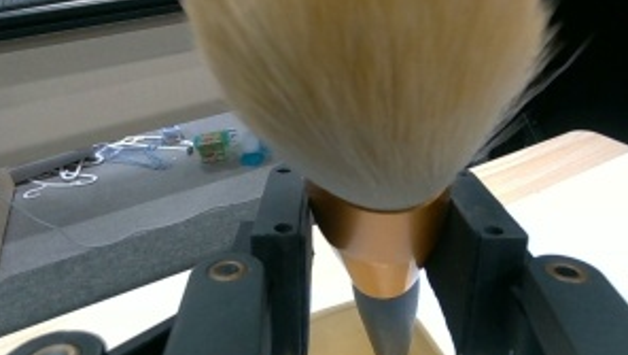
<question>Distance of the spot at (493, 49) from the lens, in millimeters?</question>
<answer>About 59 mm from the camera.</answer>
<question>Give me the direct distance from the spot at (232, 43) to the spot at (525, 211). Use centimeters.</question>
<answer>About 44.0 cm, straight-line.</answer>
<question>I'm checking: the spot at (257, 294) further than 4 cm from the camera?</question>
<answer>Yes.</answer>
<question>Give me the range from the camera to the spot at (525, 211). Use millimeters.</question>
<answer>I'd say 440 mm.</answer>
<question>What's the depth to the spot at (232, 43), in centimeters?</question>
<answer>Looks like 6.0 cm.</answer>
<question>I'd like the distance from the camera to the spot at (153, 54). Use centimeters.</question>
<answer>Maybe 146.2 cm.</answer>
